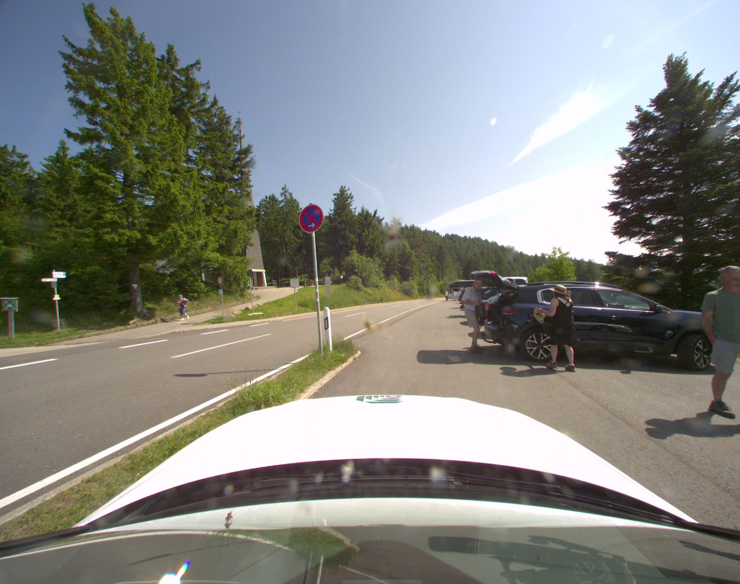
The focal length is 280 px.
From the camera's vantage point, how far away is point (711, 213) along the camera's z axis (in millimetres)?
10805

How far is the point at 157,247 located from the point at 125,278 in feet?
17.3

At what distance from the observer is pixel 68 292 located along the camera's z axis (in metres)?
16.0

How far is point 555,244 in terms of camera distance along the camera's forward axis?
19589 millimetres

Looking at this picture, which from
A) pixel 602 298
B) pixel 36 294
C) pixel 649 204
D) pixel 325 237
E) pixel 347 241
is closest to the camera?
pixel 602 298

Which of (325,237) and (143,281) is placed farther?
(325,237)

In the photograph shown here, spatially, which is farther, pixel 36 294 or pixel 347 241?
pixel 347 241

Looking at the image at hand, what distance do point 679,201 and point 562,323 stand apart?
11.6 meters

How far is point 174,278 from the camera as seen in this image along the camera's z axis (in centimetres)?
2048

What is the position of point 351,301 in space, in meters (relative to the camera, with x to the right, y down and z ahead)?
(-3.14, 1.48, 36.38)

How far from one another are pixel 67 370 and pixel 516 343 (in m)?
9.79

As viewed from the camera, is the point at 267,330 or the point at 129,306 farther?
the point at 129,306

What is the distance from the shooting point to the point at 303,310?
25180mm

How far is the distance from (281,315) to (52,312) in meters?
12.7

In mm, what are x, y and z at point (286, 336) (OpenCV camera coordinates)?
(-3177, 1627, 9960)

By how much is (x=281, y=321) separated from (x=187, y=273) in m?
10.2

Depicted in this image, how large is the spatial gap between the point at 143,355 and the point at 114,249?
1217 centimetres

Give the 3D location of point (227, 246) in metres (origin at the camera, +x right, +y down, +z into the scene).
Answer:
(-14.14, -4.14, 26.42)

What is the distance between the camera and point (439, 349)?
708 centimetres

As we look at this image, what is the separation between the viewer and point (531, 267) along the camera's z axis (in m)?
34.5

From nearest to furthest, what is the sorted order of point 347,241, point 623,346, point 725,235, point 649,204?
point 623,346 < point 725,235 < point 649,204 < point 347,241

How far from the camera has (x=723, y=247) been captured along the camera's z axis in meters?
10.1

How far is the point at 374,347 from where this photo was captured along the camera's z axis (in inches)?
300
